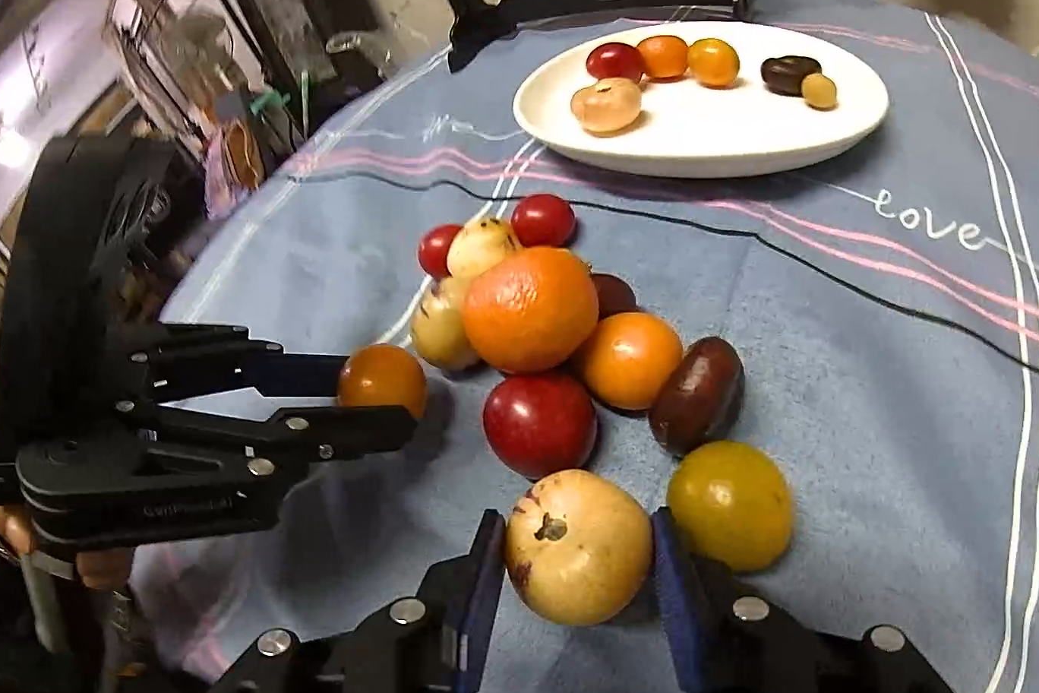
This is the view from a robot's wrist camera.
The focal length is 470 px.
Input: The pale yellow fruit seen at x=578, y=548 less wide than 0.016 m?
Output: No.
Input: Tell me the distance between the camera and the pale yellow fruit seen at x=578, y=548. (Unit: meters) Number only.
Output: 0.105
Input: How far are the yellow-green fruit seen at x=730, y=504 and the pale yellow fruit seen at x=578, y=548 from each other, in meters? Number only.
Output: 0.044
